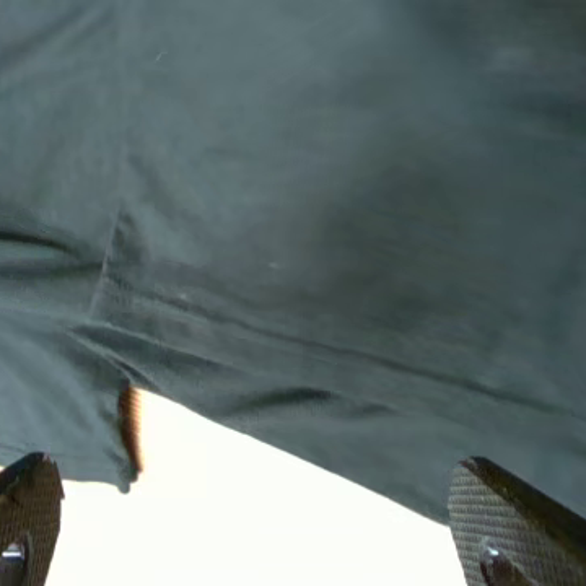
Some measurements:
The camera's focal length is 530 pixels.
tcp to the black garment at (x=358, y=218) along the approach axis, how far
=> 5.1 in in the pointing direction.
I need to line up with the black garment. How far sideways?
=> Around 1.6 in right.
